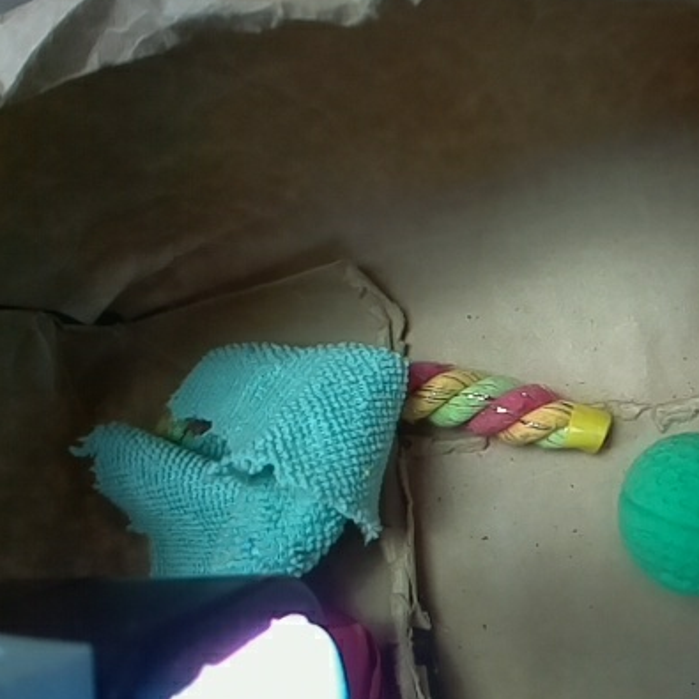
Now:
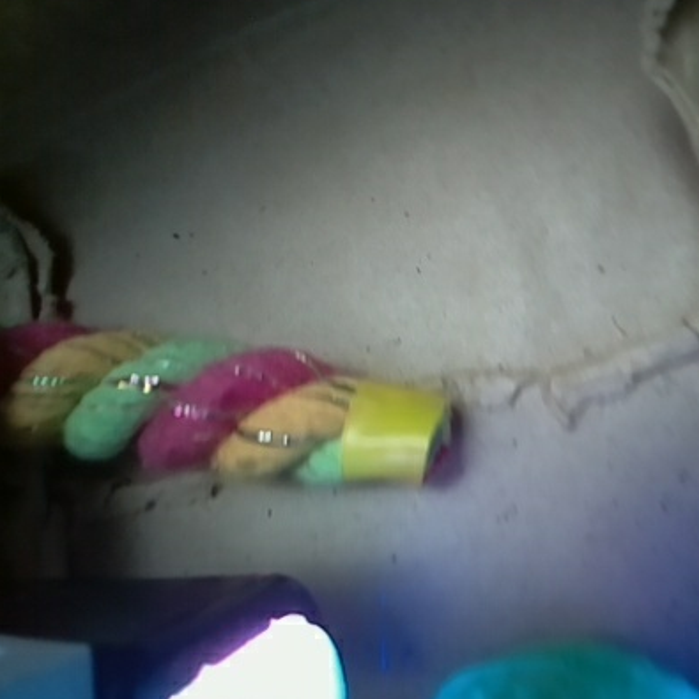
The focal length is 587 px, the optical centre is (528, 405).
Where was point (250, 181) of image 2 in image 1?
[511, 294]
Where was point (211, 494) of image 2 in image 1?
[483, 448]
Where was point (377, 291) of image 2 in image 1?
[574, 357]
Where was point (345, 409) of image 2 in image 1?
[570, 415]
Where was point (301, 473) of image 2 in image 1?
[542, 442]
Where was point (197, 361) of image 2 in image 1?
[503, 388]
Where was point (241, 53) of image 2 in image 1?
[509, 225]
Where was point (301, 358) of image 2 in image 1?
[546, 390]
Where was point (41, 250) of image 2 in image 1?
[397, 316]
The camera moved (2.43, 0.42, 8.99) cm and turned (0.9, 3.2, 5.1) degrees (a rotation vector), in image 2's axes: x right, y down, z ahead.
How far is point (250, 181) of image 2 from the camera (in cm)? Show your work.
Match in image 1: (511, 294)
Lens distortion: too large to triangulate
Estimated depth ≈ 8.6 cm
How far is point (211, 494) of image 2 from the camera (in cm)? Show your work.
Match in image 1: (483, 448)
Lens distortion: too large to triangulate
Estimated depth ≈ 8.3 cm
